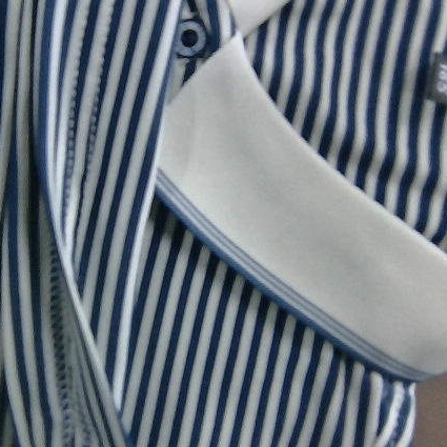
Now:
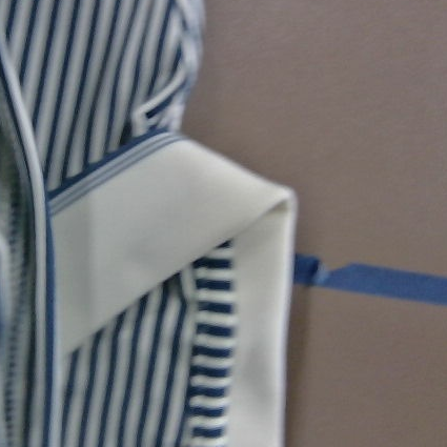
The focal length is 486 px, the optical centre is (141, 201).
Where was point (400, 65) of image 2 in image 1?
out of view
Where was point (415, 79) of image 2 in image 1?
out of view
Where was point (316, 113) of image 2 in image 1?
out of view
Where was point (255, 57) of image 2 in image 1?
out of view
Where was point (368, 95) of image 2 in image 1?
out of view
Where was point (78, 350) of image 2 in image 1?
out of view
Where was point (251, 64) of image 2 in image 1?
out of view
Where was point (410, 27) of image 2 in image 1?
out of view
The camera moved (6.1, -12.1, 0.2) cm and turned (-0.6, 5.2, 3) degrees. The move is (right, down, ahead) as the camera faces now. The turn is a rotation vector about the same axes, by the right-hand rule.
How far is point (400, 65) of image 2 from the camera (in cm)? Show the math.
Same point in image 1: out of view, so can't triangulate
Depth ≈ 16.2 cm
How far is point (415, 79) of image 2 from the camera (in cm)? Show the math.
Same point in image 1: out of view, so can't triangulate
Depth ≈ 16.3 cm
